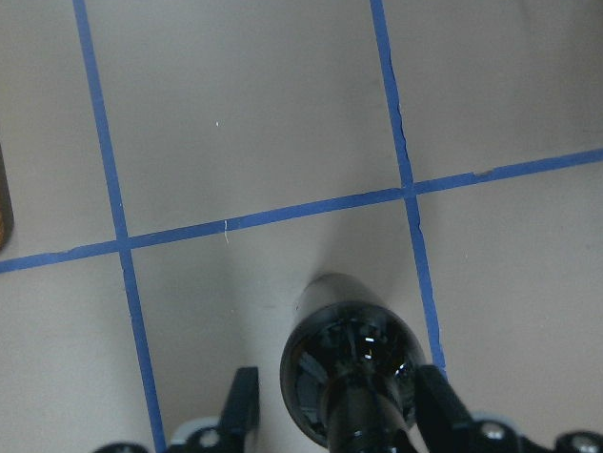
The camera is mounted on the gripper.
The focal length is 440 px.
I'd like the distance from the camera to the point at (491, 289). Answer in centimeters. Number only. 36.1
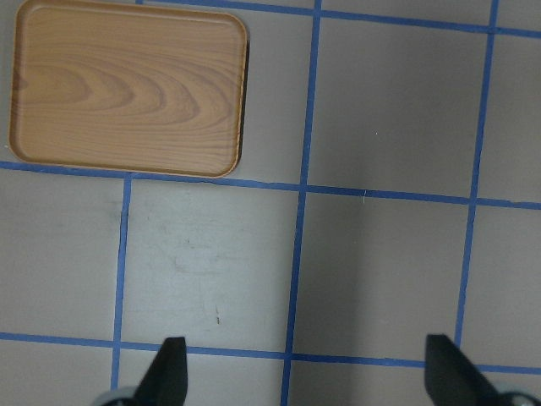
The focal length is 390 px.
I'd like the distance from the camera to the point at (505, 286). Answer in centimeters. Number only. 55.8
